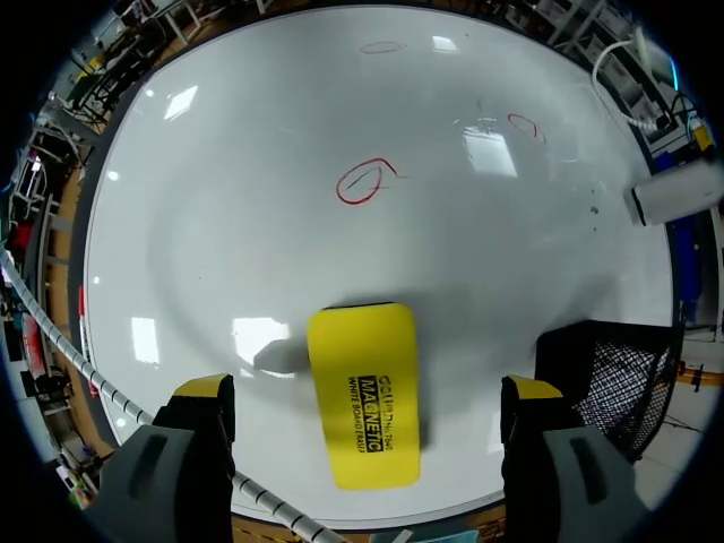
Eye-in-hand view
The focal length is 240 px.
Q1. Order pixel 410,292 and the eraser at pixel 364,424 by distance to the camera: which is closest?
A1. the eraser at pixel 364,424

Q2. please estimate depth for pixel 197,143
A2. 13.9 centimeters

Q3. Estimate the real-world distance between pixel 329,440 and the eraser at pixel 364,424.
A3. 2.1 centimeters

